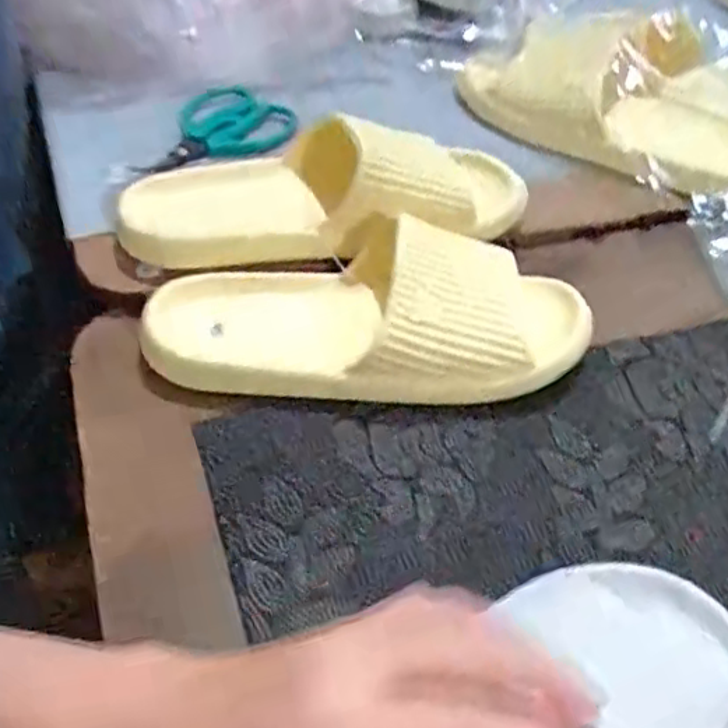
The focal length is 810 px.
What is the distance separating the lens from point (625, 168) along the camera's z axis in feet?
1.967

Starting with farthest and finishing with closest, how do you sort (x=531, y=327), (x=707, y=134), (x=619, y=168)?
(x=707, y=134) → (x=619, y=168) → (x=531, y=327)

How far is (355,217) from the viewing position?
527 mm

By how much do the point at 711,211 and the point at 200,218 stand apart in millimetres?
372

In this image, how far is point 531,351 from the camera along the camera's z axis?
460 millimetres

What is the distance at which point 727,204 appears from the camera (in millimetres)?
604

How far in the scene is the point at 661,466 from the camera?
451 millimetres

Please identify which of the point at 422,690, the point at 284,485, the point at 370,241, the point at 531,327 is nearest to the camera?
the point at 422,690

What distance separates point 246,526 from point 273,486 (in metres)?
0.028

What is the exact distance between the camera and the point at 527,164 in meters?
0.720

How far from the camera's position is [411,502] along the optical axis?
426mm

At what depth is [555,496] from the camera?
0.434 metres

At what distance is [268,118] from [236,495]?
0.346 metres

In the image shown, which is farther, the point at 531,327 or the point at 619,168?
the point at 619,168

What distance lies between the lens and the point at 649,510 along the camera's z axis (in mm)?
431

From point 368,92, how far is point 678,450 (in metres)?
0.447

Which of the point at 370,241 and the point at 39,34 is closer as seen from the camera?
the point at 370,241

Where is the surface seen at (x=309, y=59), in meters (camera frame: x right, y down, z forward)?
(-0.046, -0.260, 0.722)

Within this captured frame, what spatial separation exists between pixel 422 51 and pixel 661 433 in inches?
17.55

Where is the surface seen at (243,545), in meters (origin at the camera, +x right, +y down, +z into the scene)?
(-0.059, 0.090, 0.398)

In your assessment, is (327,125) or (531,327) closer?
(531,327)

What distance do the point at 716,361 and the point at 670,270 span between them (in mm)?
87

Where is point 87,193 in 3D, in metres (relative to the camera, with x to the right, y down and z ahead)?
(-0.275, -0.168, 0.834)
